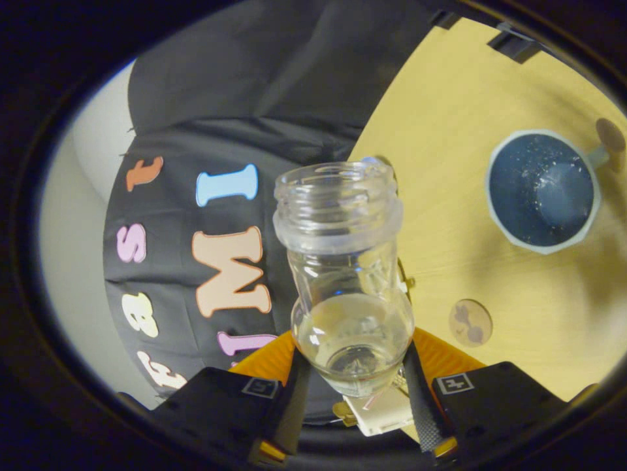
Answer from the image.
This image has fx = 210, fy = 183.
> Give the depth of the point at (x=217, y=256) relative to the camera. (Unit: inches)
30 in
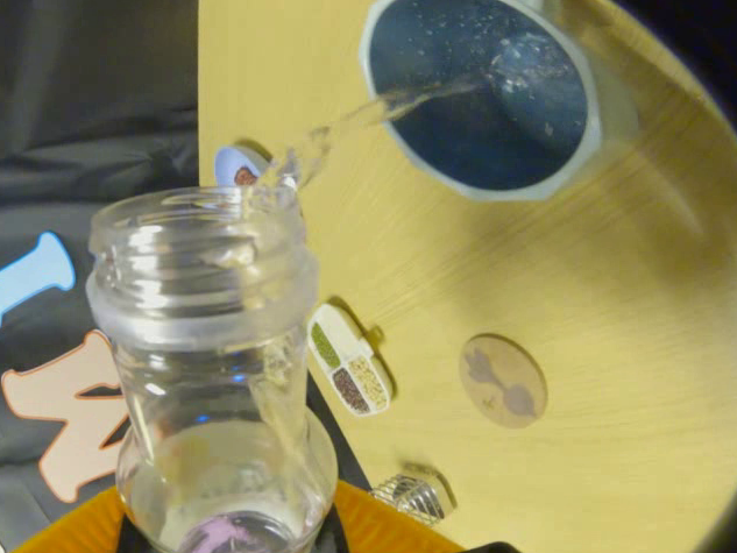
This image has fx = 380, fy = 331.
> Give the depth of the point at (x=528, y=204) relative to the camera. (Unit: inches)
9 in
